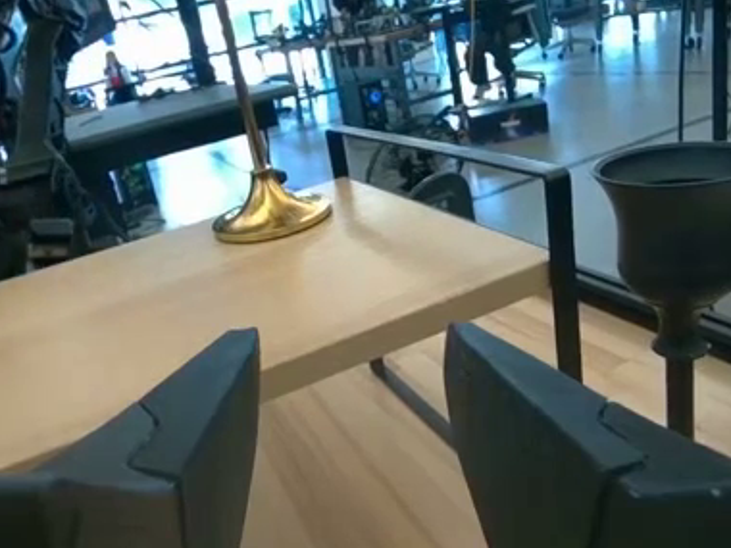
Before grasping the gold holder at (276,212), does the gripper need to go left? Yes or no?

yes

How far does the TCP still need to travel forward to reach the level of the gold holder at (276,212)? Use a full sentence.

The gold holder at (276,212) lies ahead of the gripper tips, along the gripper axis, by 0.219 m.

